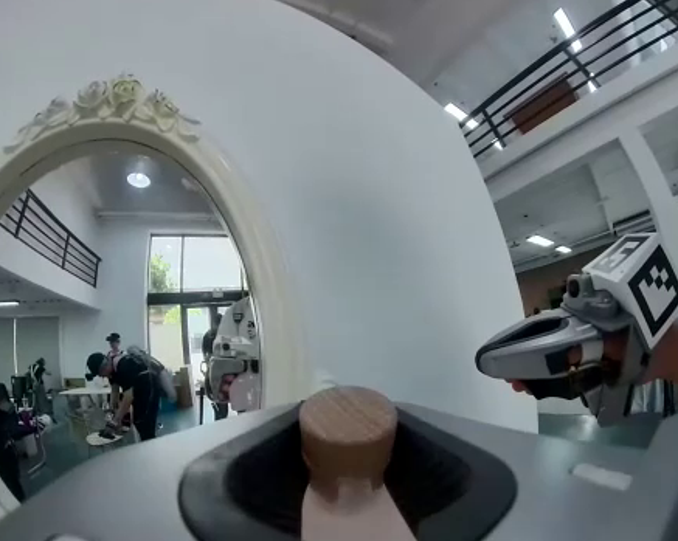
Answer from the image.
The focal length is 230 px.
> the surface at (155, 200) further from lens than the surface at (281, 210)
(1) Yes (2) No
2
> the surface at (348, 172) further from lens than the surface at (307, 320)
(1) Yes (2) No
1
> the surface at (522, 236) further from lens than the surface at (345, 135)
(1) No (2) Yes
2
> camera to the surface at (329, 148) distance pls
(1) 11.0 inches (2) 16.9 inches
2
> If you stretched a string from the surface at (307, 320) straight to the surface at (345, 135), how long would it be?
(1) 27.0 inches (2) 15.3 inches
2
